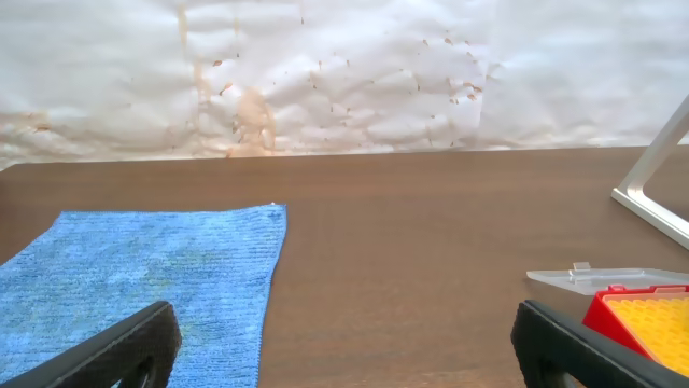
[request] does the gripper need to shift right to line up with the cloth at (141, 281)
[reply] No
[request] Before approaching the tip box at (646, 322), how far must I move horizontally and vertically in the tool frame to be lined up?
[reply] Move the gripper 0.216 m to the right and 0.119 m down.
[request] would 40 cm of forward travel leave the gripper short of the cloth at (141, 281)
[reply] No
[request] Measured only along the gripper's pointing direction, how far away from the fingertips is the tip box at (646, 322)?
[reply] I'd say 0.126 m.
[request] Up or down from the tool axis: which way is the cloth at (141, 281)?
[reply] In the tool frame, the vertical direction toward the cloth at (141, 281) is down.
